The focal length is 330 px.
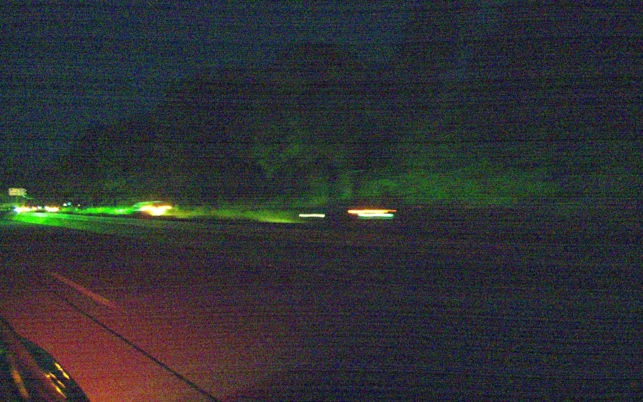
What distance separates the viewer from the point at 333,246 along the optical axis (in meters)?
7.71

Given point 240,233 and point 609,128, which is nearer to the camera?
point 240,233

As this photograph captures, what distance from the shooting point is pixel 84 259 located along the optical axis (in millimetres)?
9175

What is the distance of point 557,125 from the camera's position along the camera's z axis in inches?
900

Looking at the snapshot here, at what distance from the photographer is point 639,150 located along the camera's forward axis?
19.8m

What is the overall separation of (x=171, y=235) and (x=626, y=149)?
25633mm

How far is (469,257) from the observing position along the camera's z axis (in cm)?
609

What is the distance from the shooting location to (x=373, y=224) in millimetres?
8474

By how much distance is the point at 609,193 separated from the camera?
19.4 meters

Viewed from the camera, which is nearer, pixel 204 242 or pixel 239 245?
pixel 239 245

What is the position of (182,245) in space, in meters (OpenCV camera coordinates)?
(-4.77, 1.56, 11.87)

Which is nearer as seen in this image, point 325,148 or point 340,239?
point 340,239

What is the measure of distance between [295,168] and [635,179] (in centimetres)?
2553

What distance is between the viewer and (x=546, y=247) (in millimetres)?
5127

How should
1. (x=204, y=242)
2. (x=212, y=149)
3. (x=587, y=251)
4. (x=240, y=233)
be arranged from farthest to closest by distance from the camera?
(x=212, y=149), (x=204, y=242), (x=240, y=233), (x=587, y=251)

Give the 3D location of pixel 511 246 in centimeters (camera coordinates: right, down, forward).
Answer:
(315, 73, 541)

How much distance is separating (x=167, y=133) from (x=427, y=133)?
35415mm

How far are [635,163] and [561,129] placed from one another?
5.72m

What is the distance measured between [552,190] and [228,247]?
21340mm

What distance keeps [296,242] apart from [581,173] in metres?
22.8

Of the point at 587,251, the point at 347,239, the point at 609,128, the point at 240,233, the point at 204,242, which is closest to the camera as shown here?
the point at 587,251

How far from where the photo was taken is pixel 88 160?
236 feet

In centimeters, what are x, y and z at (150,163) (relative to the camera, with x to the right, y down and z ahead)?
(-2551, -547, 5124)
